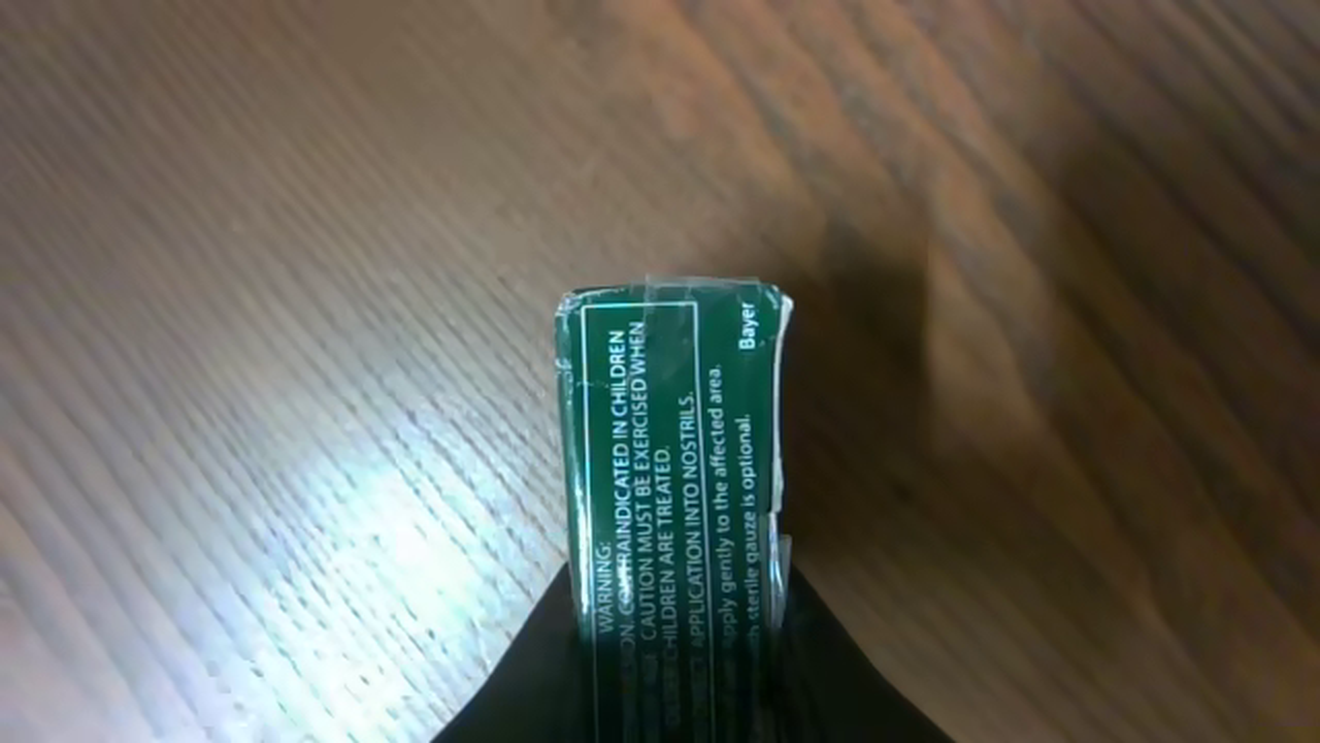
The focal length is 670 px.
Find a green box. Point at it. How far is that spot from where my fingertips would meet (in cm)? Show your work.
Where the fingertips would meet: pixel (652, 614), depth ≈ 9.5 cm
Green box: pixel (675, 455), depth ≈ 7.5 cm
Forward = object depth - fingertip depth = 7.5 - 9.5 = -2.0 cm
Right of the fingertips ≈ 0.3 cm
Down from the fingertips ≈ -2.5 cm
Total distance = √(forward² + right² + down²) = √((-2.0)² + 0.3² + (-2.5)²) = 3.2 cm
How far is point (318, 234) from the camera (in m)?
0.15
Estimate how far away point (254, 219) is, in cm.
14.9
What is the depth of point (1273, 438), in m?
0.13
